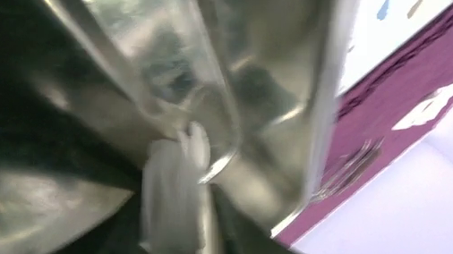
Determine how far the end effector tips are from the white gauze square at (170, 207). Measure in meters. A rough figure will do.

0.03

